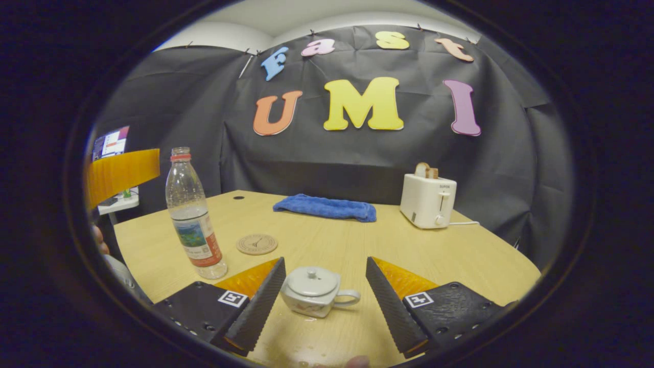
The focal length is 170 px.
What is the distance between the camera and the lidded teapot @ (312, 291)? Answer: 0.119 m
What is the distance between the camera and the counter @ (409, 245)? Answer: 0.324 m
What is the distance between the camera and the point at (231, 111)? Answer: 0.871 m
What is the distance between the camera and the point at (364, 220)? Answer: 0.490 m
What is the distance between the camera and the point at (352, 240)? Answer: 0.363 m
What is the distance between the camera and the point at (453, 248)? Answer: 0.272 m
